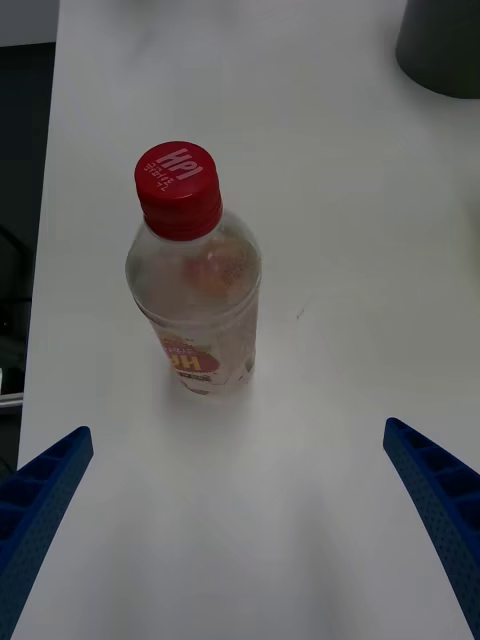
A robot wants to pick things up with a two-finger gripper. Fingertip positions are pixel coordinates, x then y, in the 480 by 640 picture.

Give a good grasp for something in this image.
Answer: [[89, 255], [283, 228]]

